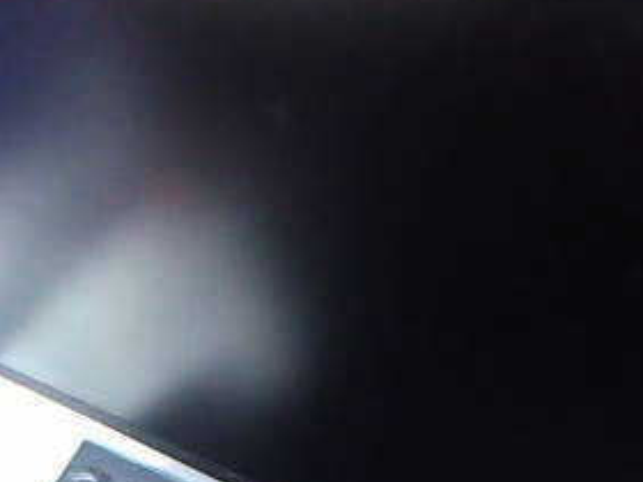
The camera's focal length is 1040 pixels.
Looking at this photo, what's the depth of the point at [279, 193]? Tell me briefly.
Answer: In camera coordinates, the point at [279, 193] has a depth of 22.1 cm.
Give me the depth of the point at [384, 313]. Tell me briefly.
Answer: In camera coordinates, the point at [384, 313] has a depth of 22.8 cm.
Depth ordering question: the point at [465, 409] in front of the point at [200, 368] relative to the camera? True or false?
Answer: true
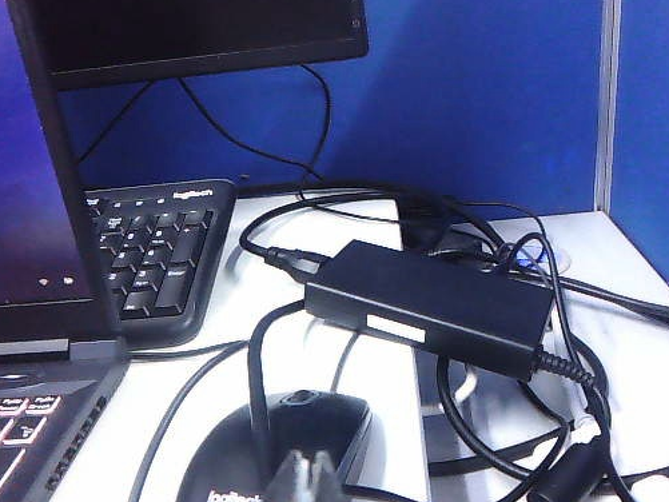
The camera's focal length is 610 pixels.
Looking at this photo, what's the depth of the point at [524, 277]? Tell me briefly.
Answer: In camera coordinates, the point at [524, 277] has a depth of 44.3 cm.
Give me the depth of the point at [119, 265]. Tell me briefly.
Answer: In camera coordinates, the point at [119, 265] has a depth of 39.5 cm.
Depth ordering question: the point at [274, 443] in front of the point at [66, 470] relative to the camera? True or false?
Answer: true
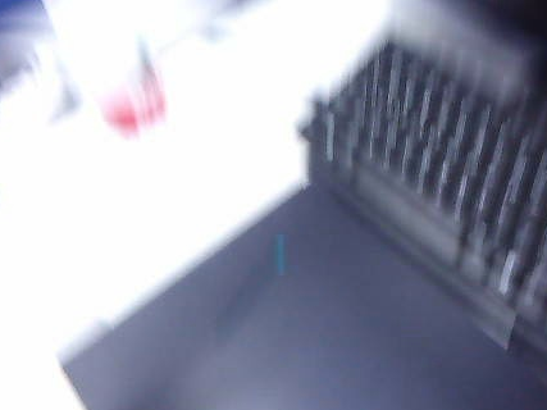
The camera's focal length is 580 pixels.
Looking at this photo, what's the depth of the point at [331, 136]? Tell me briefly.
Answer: In camera coordinates, the point at [331, 136] has a depth of 51.0 cm.
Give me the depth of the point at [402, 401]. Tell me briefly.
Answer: In camera coordinates, the point at [402, 401] has a depth of 36.6 cm.
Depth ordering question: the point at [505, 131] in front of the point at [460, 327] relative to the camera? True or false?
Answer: false
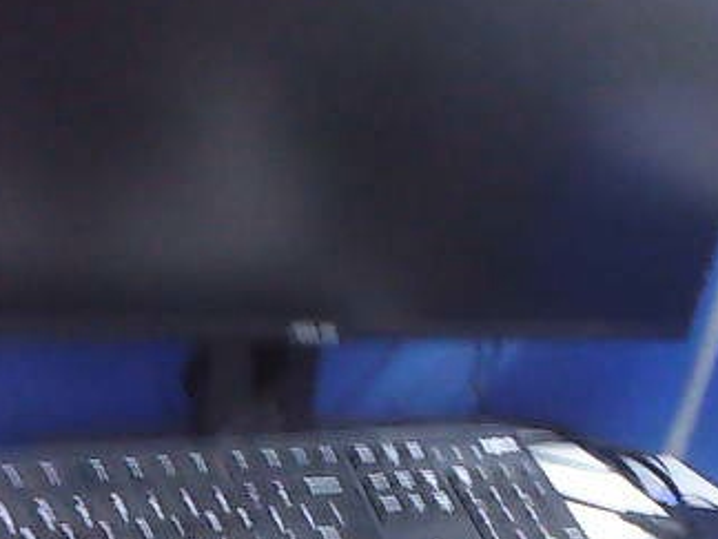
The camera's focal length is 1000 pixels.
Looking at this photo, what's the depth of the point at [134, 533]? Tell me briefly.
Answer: In camera coordinates, the point at [134, 533] has a depth of 53.4 cm.
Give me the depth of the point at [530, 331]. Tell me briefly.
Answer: In camera coordinates, the point at [530, 331] has a depth of 65.5 cm.
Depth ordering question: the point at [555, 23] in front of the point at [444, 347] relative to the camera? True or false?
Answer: true
